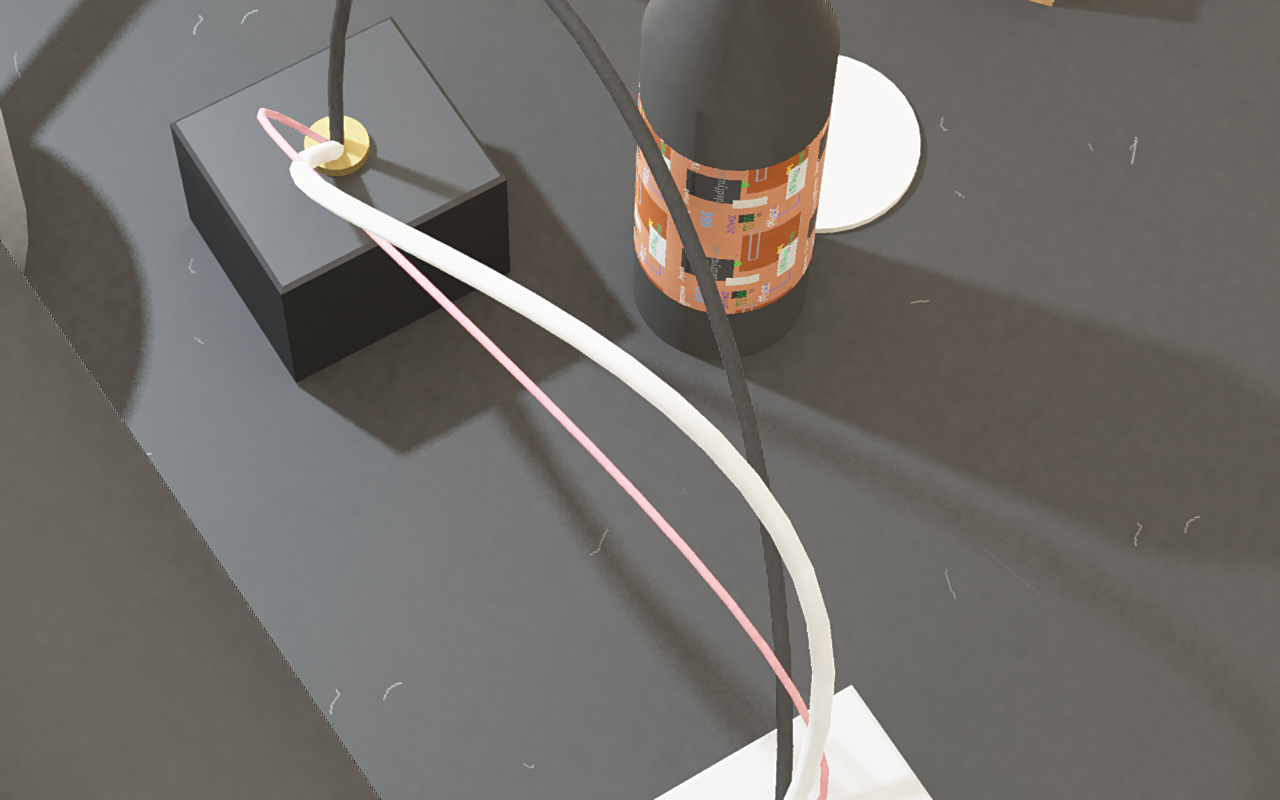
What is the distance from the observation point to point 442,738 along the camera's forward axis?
3.954 feet

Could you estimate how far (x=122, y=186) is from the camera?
132.5 cm

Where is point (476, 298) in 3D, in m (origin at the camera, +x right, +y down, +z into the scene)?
(-0.071, -0.044, 1.302)

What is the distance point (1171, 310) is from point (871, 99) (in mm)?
165

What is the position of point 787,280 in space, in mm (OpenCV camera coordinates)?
(61, -50, 1250)

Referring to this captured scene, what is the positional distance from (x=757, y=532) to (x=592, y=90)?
231 mm

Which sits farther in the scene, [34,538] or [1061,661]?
[1061,661]

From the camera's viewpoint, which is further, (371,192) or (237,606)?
(371,192)

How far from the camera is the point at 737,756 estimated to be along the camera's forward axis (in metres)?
1.144

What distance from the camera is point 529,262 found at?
4.301ft

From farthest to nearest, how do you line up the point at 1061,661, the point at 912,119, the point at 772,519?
the point at 912,119 → the point at 1061,661 → the point at 772,519

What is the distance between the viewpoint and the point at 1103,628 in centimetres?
123.4

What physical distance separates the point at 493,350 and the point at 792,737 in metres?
0.183

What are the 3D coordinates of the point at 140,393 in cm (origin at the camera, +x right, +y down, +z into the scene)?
(-21.2, -0.3, 127.7)

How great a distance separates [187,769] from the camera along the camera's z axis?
621mm

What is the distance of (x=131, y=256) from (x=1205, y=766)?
0.505m

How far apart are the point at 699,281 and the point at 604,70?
0.082m

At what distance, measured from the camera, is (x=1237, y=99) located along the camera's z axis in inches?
53.50

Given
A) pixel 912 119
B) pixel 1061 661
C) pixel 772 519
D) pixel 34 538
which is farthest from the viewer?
pixel 912 119

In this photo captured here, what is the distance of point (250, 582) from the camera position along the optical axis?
4.055 feet

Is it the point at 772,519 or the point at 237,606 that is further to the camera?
the point at 772,519

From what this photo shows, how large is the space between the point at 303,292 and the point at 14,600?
0.611 m

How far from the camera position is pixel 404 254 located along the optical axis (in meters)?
1.242
